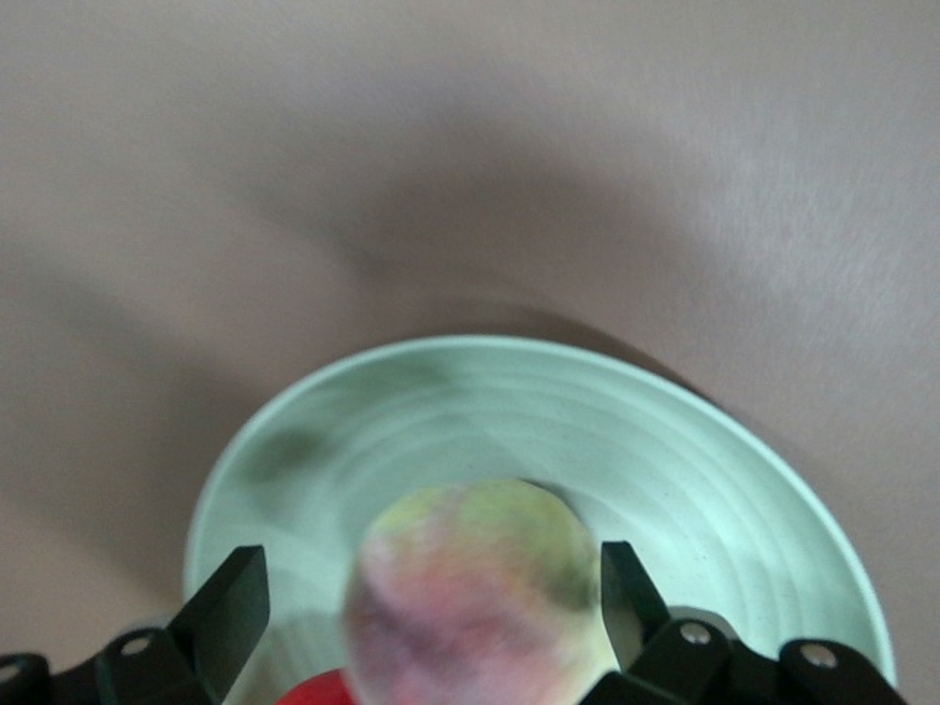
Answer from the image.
gripper aim correction toward the plate near [660, 439] (cm) ... right by 7, up by 3
the yellowish-pink peach near [479, 588] left-right relation to gripper ... right
